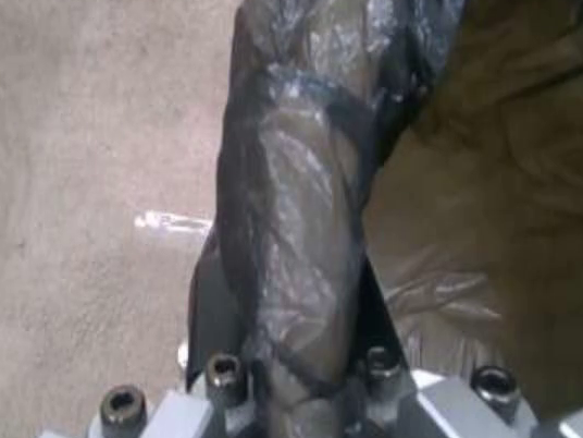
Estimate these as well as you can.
What's the z-distance of pixel 28,67 from the camera? I need it in m. No need to be exact.
=> roughly 0.66 m
Which object has the greater depth, pixel 124,362 or pixel 65,51?
=> pixel 65,51
Which one's nearer, pixel 4,315 or pixel 77,216?
=> pixel 4,315
Range to pixel 38,307? I need it in m. No need to be exact.
=> roughly 0.51 m
depth of pixel 69,324
I need it in m. No need to be exact.
=> roughly 0.51 m
Straight-line distance, pixel 4,315 to pixel 65,51? I need it in m. No need to be exact.
=> roughly 0.31 m
How much distance lies between pixel 77,216 and pixel 124,362, point to point? I need it in m. No need to be exact.
=> roughly 0.15 m
